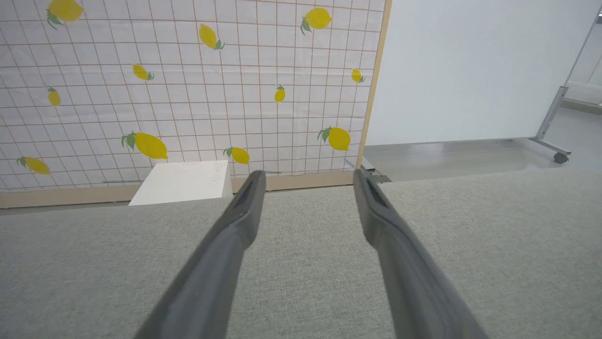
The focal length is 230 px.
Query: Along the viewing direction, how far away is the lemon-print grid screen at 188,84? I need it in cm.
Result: 62.5 cm
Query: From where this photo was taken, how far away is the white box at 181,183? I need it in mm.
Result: 642 mm
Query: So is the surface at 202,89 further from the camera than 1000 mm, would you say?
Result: no
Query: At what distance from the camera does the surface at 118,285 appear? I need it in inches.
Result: 6.4 in
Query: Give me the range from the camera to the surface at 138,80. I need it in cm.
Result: 59.6 cm
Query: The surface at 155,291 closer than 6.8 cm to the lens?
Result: no
